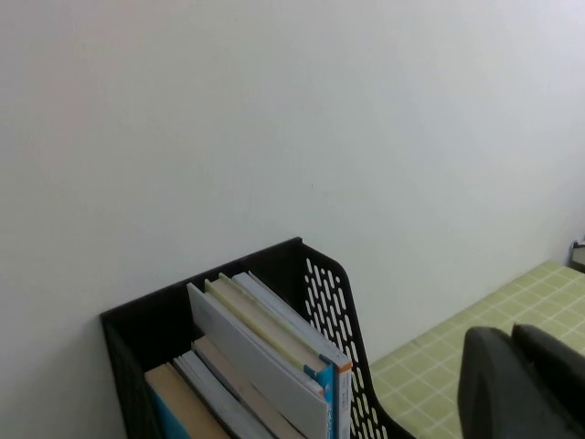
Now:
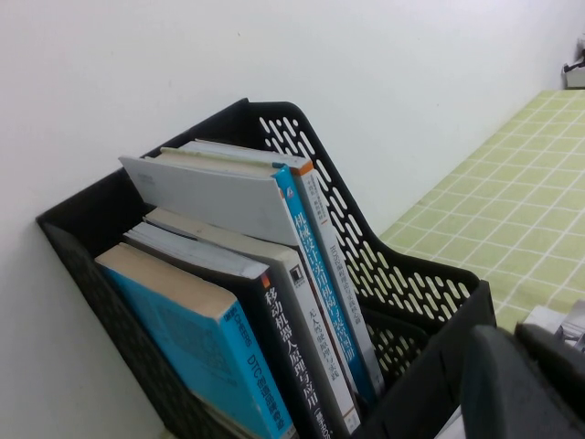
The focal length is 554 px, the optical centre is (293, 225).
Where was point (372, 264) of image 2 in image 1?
[364, 414]
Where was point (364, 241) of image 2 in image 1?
[363, 393]
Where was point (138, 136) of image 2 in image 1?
[204, 257]
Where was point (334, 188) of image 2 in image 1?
[352, 342]
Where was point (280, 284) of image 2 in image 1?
out of view
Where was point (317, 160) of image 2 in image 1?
[345, 315]
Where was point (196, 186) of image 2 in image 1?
[252, 354]
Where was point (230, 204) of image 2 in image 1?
[278, 388]
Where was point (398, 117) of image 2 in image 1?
[419, 267]
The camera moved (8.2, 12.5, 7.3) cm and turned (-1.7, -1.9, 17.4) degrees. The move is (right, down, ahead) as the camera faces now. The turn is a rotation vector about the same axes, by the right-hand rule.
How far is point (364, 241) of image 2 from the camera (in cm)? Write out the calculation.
Same point in image 1: (363, 393)
Lens distortion: small
Without the rotation = (363, 393) rotated by (1.7, 1.9, -17.4) degrees = (425, 345)
Shift in y = 345 - 241 = 104 px
Pixels from centre = 345 - 225 = 120 px
Depth = (focal length * move down - pixels from centre * move ahead) / shift = (554 * 12.5 - 120 * 7.3) / 104 = (6925 - 876) / 104 = 6049 / 104 = 58.2 cm
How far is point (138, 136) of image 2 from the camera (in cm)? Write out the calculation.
Same point in image 1: (204, 257)
Lens distortion: small
Without the rotation = (204, 257) rotated by (1.7, 1.9, -17.4) degrees = (234, 263)
Shift in y = 263 - 136 = 127 px
Pixels from centre = 263 - 225 = 38 px
Depth = (focal length * move down - pixels from centre * move ahead) / shift = (554 * 12.5 - 38 * 7.3) / 127 = (6925 - 277.4) / 127 = 6647.6 / 127 = 52.3 cm
